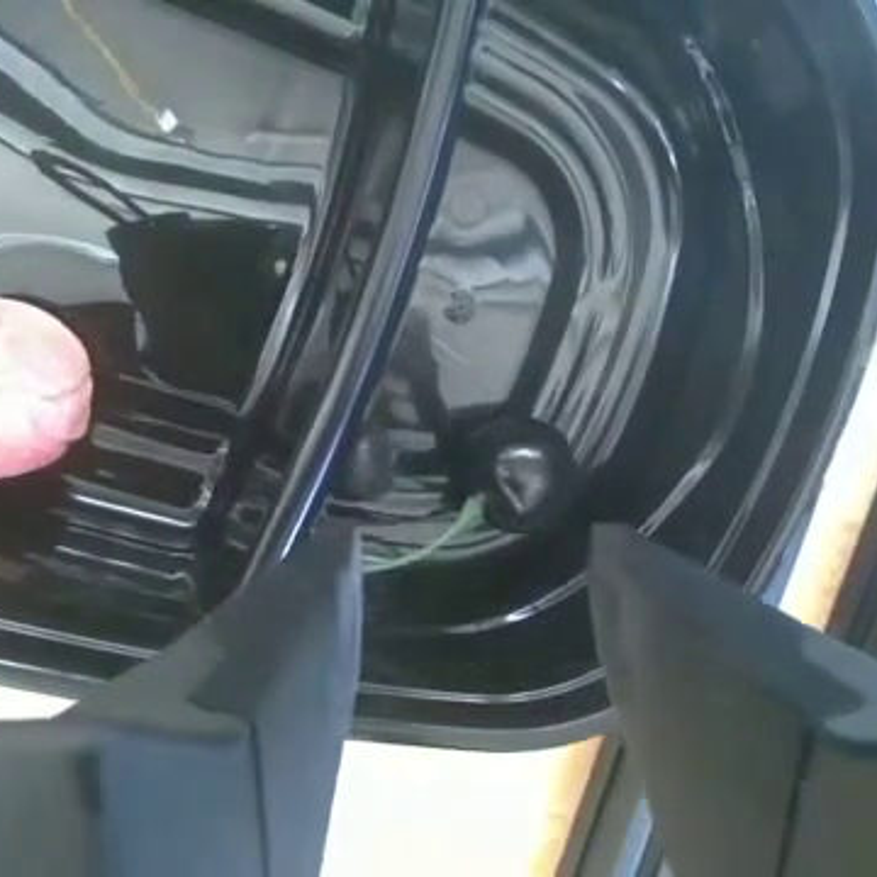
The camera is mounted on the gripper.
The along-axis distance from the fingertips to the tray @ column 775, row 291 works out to 6.2 cm.
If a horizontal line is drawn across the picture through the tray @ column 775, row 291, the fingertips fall below it.
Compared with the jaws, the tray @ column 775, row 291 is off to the right.
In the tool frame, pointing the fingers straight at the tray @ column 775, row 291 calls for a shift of 6.2 cm to the right and 2.8 cm up.
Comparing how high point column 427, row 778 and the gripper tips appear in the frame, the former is lower.
